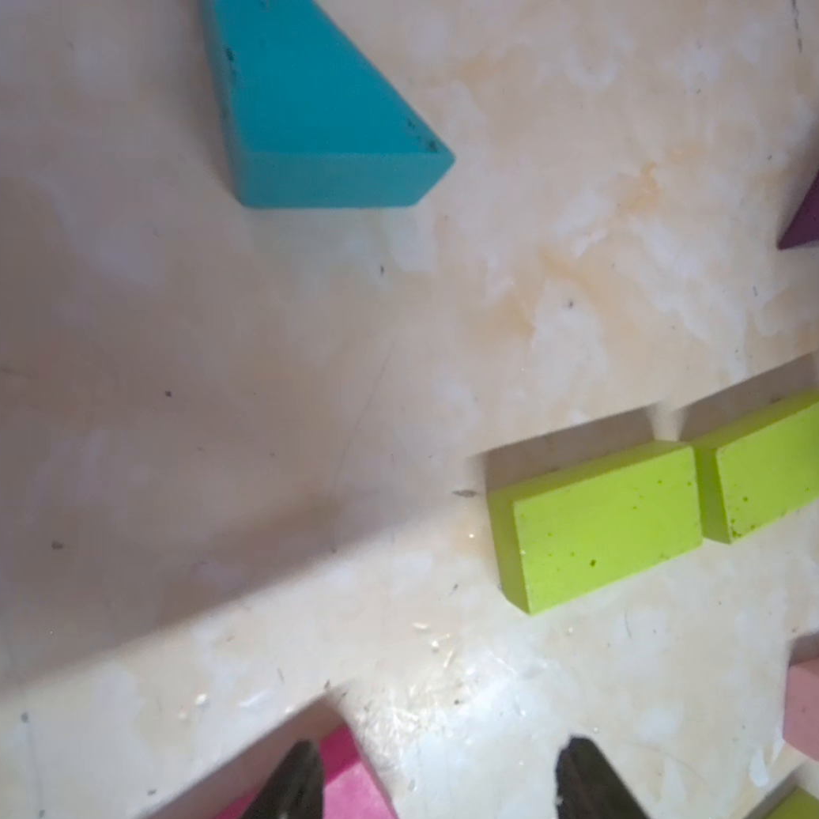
what's the in-plane offset to the magenta brick at [352, 814] from the tool tip's line
Report lengths in m. 0.020 to the left, 0.036 down
Report the distance the magenta brick at [352, 814] lies ahead of the fingertips along the gripper's heading. Report lengths in m. 0.015
